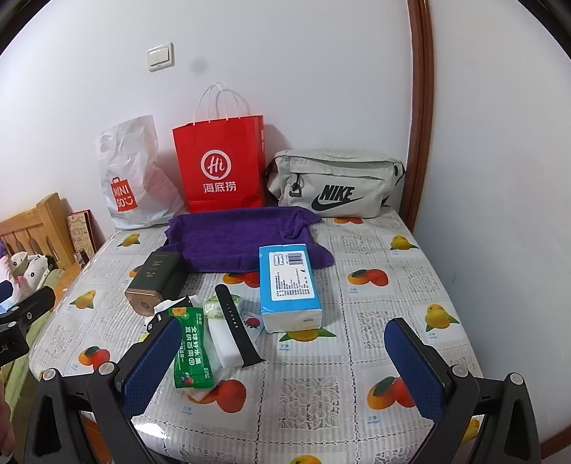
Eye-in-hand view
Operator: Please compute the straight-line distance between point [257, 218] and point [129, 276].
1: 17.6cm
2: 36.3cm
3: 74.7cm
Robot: 2
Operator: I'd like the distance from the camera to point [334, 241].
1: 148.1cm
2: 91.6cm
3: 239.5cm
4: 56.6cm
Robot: 4
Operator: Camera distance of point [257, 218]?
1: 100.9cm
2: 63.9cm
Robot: 2
